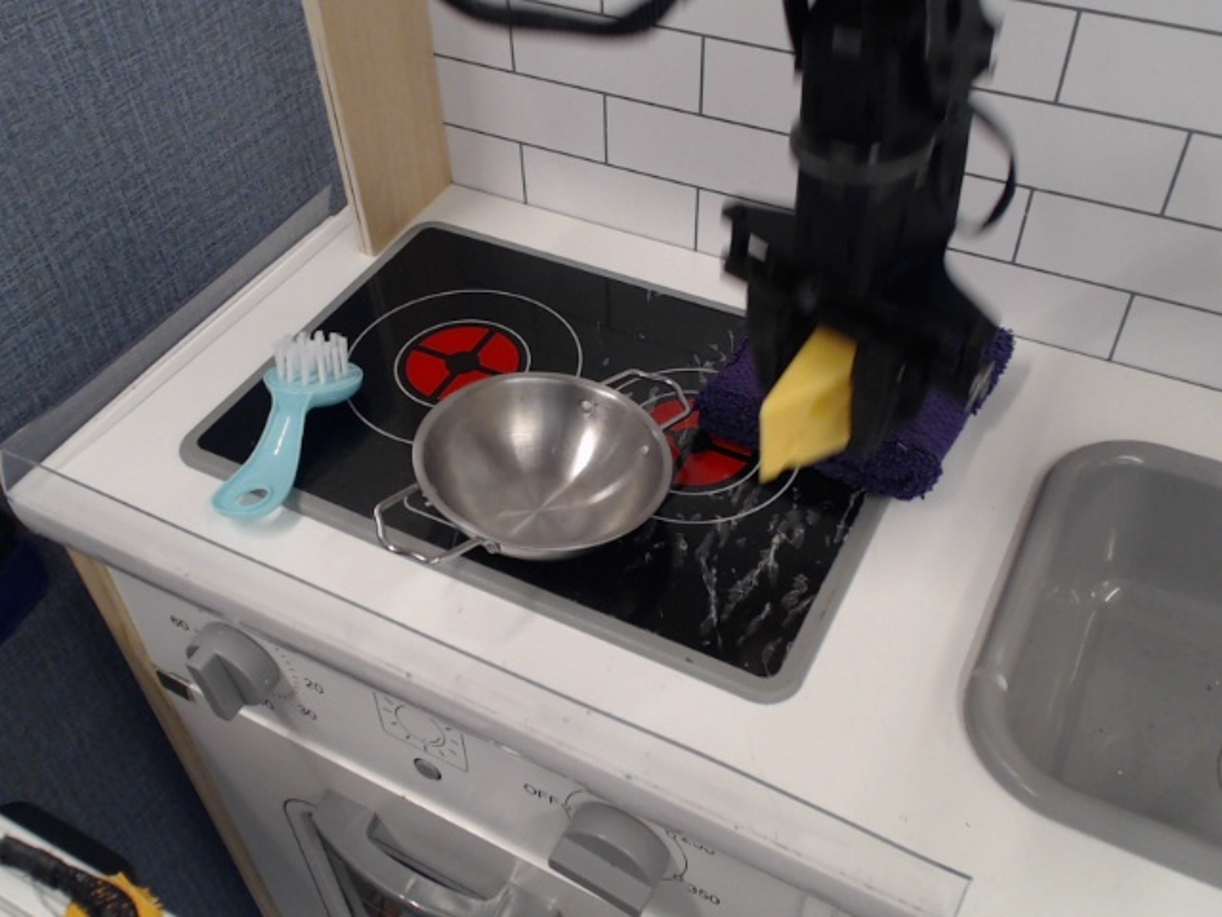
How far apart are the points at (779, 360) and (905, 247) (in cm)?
6.3
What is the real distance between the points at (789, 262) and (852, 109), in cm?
7.3
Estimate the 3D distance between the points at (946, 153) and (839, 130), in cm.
4.1
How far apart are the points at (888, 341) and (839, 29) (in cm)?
9.6
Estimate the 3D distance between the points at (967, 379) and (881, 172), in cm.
6.9
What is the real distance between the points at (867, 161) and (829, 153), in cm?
1.1
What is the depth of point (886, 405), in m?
0.366
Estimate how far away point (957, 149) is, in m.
0.347
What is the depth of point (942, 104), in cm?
31.5
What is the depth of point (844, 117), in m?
0.320
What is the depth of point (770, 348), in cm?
39.6
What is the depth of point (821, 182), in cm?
33.9
